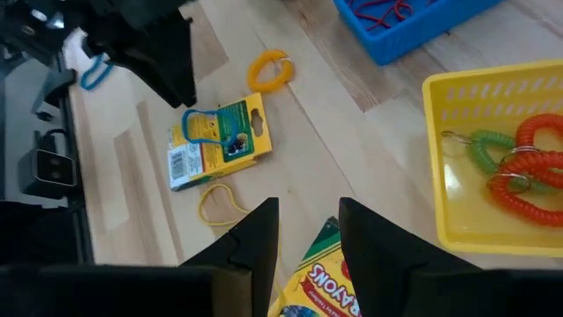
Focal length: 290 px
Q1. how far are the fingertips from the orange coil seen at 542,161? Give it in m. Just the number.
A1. 0.173

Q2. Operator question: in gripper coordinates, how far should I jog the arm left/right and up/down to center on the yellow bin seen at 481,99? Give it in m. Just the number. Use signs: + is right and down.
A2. (0.130, -0.025)

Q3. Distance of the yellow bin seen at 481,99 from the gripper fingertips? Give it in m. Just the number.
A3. 0.170

